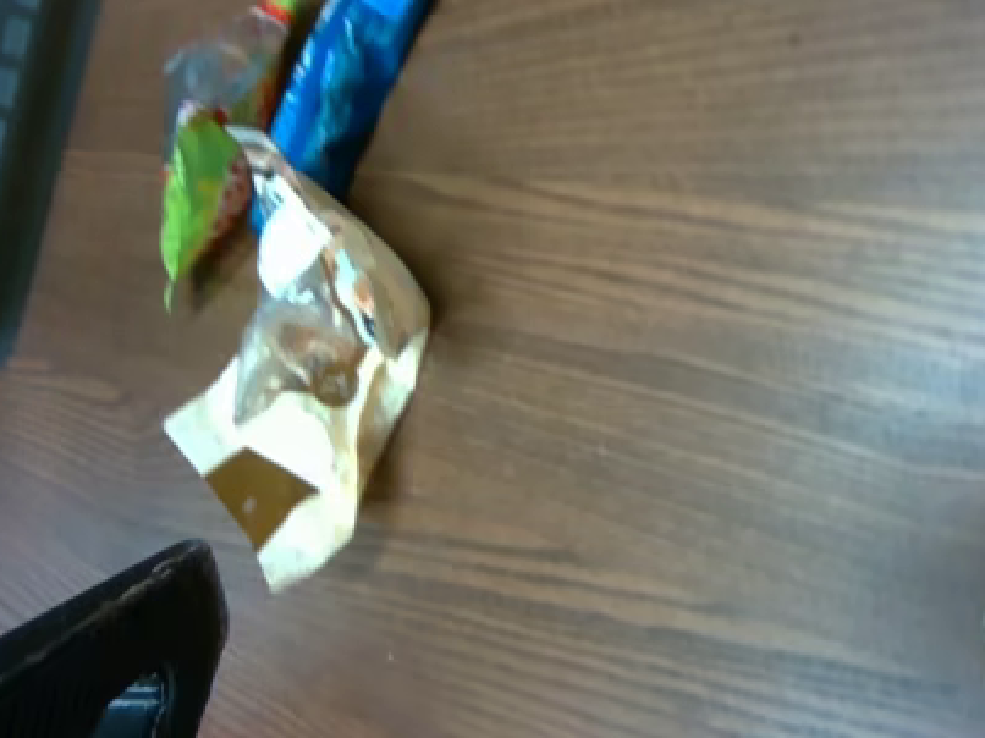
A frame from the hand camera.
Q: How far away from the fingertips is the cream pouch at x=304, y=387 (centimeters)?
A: 33.5
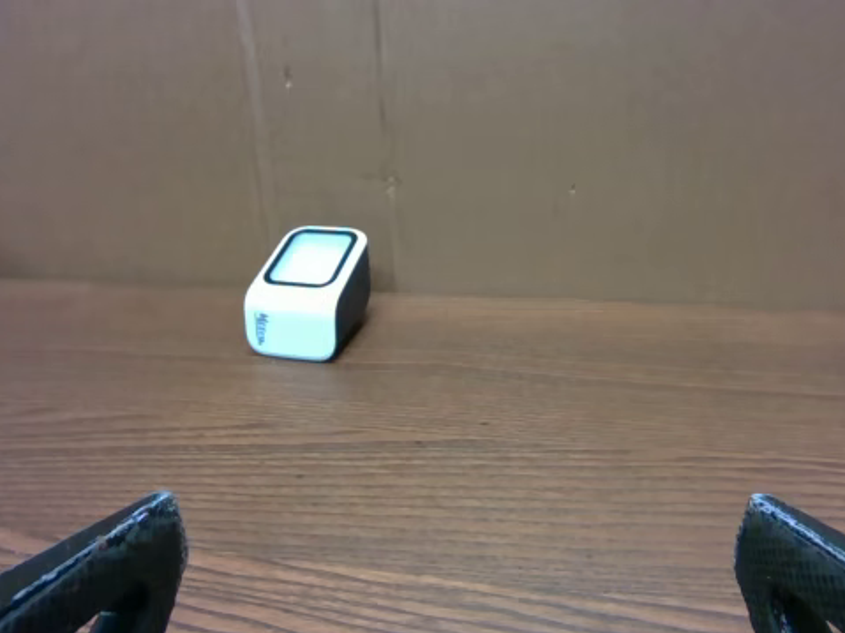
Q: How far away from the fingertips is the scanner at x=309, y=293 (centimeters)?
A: 43.3
